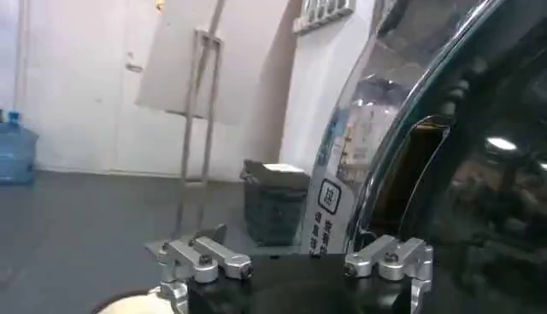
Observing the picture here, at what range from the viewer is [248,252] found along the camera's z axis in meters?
1.530

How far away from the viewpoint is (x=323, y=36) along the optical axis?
1.624 meters
